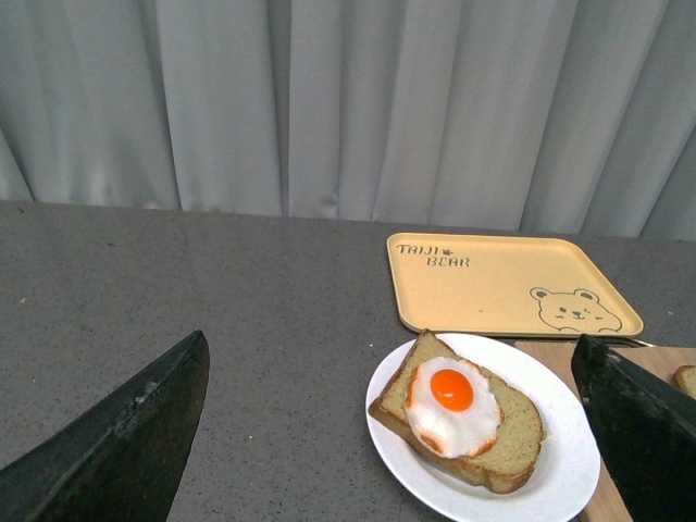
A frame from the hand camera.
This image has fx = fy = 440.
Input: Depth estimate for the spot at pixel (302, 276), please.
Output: roughly 60.4cm
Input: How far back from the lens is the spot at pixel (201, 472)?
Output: roughly 35.9cm
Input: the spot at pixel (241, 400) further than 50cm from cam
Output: no
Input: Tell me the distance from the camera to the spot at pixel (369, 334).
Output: roughly 51.3cm
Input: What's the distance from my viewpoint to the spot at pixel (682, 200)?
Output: roughly 72.9cm
